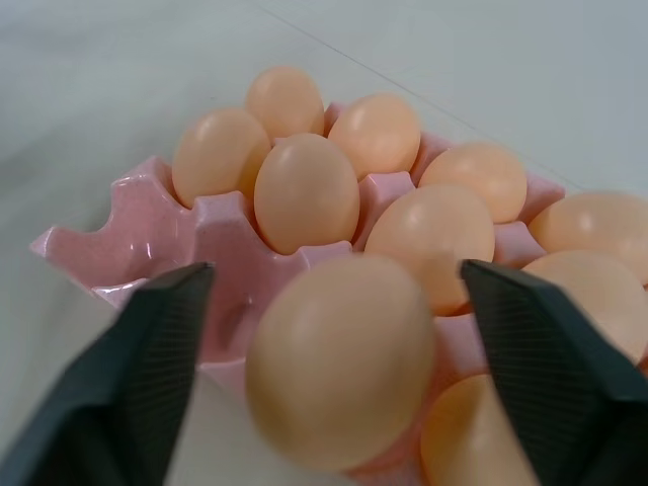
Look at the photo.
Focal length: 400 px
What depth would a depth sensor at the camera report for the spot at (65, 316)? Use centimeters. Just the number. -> 14.6
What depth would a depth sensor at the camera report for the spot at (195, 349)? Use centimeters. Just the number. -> 8.7
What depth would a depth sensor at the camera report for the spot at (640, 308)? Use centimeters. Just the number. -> 11.5
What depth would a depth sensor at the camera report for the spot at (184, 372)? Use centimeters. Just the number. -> 7.9
